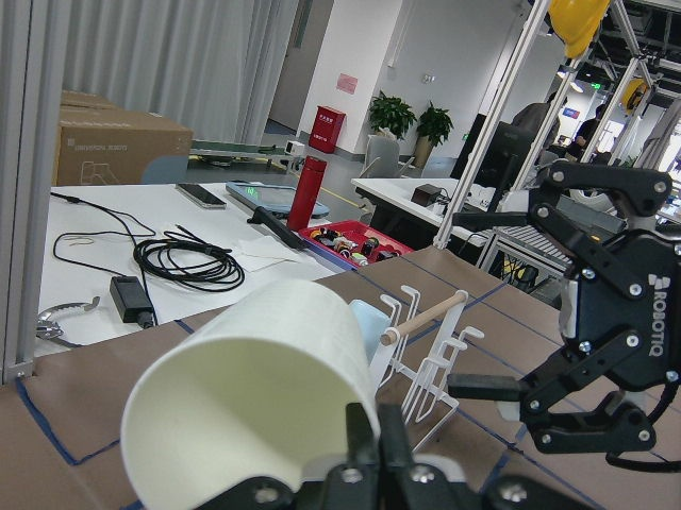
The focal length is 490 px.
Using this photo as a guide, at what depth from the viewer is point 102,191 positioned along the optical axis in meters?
1.274

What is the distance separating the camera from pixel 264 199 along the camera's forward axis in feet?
5.009

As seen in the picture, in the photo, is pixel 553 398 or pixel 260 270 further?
pixel 260 270

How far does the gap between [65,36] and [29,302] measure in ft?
0.871

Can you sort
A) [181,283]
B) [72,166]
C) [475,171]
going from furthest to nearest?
[72,166], [475,171], [181,283]

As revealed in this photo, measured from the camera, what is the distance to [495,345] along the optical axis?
1.015 meters

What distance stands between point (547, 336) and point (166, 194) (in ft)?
3.490

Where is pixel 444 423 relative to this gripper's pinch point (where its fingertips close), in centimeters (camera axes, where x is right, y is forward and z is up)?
(13.6, 56.5, -18.8)

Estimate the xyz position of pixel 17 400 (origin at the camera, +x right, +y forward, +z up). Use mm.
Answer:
(-343, 518, -151)

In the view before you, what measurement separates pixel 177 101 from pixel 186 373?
4229mm

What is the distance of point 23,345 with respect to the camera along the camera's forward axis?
52.7 cm

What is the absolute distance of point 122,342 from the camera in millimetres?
658

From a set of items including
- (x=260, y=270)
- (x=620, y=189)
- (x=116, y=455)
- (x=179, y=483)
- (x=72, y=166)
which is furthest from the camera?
(x=72, y=166)

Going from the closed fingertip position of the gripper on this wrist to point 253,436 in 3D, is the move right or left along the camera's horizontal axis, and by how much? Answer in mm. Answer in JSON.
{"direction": "left", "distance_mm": 48}

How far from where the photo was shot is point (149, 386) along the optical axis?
0.530 feet

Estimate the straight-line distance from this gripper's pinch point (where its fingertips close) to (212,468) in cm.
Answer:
6.4

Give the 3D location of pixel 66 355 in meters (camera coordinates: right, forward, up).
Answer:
(-0.337, 0.601, -0.120)

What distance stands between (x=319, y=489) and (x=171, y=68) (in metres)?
4.228

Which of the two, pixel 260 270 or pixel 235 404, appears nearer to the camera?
pixel 235 404

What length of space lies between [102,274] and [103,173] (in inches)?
85.82

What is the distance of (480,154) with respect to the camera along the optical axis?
135.2 centimetres

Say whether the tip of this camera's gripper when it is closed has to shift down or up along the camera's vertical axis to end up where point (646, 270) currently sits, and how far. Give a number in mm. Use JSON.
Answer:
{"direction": "up", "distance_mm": 51}

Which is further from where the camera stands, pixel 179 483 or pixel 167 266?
pixel 167 266

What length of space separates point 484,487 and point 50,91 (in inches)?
25.77

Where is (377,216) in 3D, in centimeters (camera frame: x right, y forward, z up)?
(16.1, 233.2, 19.3)

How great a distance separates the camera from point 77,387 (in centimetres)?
56.3

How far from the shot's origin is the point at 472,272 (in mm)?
1392
